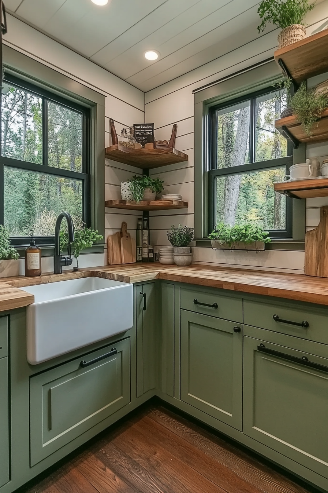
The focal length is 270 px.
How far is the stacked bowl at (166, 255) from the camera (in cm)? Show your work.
Endpoints: (166, 246), (166, 264)
Physical size ≈ 16.7 cm
Size in pixels = 264 − 246 = 18 px
Depth = focal length × physical size / size in pixels = 270 × 16.7 / 18 = 250.5 cm
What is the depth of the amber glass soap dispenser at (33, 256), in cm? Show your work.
Endpoints: (32, 236), (32, 276)
Physical size ≈ 26.3 cm
Size in pixels = 276 − 236 = 40 px
Depth = focal length × physical size / size in pixels = 270 × 26.3 / 40 = 177.5 cm
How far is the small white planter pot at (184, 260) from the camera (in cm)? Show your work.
Endpoints: (173, 258), (192, 258)
Physical size ≈ 15.9 cm
Size in pixels = 192 − 173 = 19 px
Depth = focal length × physical size / size in pixels = 270 × 15.9 / 19 = 225.9 cm
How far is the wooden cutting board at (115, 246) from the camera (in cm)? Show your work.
Endpoints: (113, 233), (114, 264)
Physical size ≈ 27.9 cm
Size in pixels = √((114 − 113)² + (264 − 233)²) = 31 px
Depth = focal length × physical size / size in pixels = 270 × 27.9 / 31 = 243.0 cm
